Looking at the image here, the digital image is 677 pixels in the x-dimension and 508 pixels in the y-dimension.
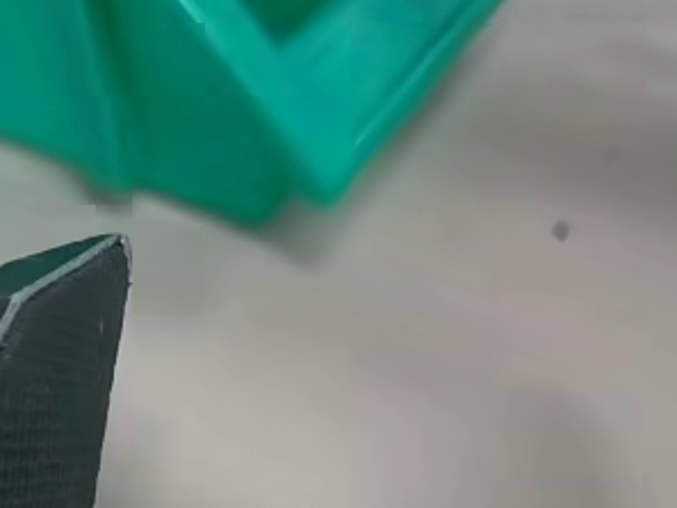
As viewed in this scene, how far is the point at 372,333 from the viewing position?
6.67 inches

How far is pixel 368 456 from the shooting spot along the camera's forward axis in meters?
0.15

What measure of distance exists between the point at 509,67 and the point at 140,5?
0.362ft

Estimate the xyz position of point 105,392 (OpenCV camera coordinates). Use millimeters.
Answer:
(-25, 15, 96)

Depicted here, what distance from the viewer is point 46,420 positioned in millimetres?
76

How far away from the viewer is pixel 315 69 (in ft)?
0.57

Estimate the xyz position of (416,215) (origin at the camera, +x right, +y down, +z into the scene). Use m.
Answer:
(0.017, -0.009, 0.195)

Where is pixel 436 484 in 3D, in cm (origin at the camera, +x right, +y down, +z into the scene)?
(1.5, 3.6, 14.3)

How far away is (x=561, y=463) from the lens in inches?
5.64

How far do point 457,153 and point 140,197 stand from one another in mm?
74

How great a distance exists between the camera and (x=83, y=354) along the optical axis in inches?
3.37

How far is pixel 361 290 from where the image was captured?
0.18 metres

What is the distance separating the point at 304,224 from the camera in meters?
0.19

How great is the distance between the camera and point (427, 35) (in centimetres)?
19.9

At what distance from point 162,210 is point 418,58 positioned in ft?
0.22
